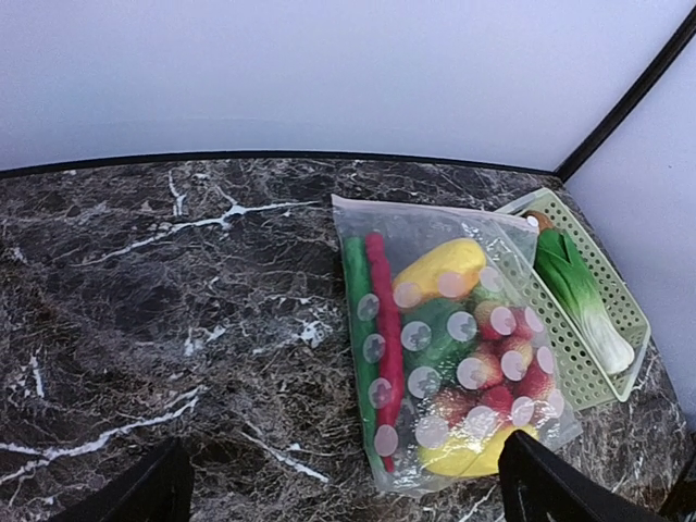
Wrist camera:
Compute the distance between the fingertips and the basket at pixel (588, 386).
[A] 257 mm [B] 427 mm [C] 708 mm

B

Compute the distance between the fingertips and the bag at pixel (455, 363).
[A] 402 mm [B] 216 mm [C] 746 mm [D] 1386 mm

B

